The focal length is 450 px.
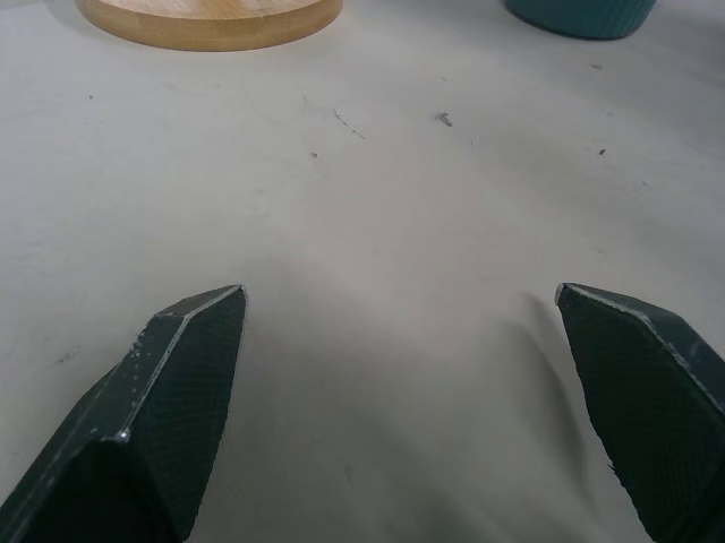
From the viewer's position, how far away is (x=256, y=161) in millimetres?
144

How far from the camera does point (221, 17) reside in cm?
18.7

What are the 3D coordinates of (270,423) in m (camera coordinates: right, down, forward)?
(-0.019, 0.031, 0.091)

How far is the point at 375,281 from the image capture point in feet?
0.38

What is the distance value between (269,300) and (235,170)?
0.173 feet

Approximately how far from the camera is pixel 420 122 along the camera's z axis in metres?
0.17

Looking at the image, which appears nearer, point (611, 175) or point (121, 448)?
point (121, 448)

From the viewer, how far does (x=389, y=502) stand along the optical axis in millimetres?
84

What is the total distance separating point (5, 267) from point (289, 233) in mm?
72

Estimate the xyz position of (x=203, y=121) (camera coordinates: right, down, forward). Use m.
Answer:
(-0.057, -0.054, 0.158)

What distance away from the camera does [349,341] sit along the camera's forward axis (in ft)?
0.34

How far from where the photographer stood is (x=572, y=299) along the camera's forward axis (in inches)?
3.61

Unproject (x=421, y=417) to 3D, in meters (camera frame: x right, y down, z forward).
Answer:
(0.012, 0.031, 0.094)

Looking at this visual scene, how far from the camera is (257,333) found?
10.4cm

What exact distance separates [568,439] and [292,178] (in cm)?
10.3

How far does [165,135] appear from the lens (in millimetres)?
151

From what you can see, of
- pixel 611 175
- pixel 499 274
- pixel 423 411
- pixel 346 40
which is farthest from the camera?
pixel 346 40

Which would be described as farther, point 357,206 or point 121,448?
point 357,206

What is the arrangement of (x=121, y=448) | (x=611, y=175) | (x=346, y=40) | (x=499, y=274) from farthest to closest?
(x=346, y=40) > (x=611, y=175) > (x=499, y=274) > (x=121, y=448)

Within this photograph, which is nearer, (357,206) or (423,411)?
(423,411)

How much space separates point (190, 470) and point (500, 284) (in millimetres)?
85

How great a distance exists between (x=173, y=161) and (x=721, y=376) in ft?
0.48

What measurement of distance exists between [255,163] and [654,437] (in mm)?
126
